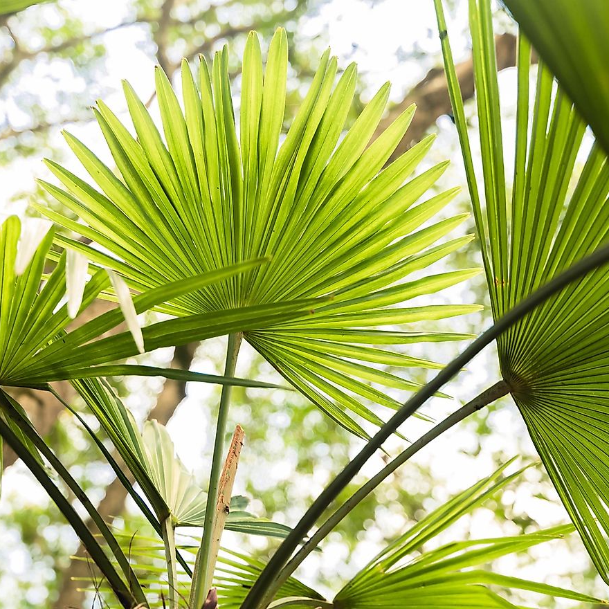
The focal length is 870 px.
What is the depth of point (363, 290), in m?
1.99
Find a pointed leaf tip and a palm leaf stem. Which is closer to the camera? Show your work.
Pointed leaf tip: pixel (127, 308), depth ≈ 126.2 cm
Palm leaf stem: pixel (383, 475), depth ≈ 181.1 cm
Comparison: 126.2 < 181.1
Closer: pointed leaf tip
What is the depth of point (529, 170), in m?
1.69
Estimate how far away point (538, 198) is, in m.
1.70
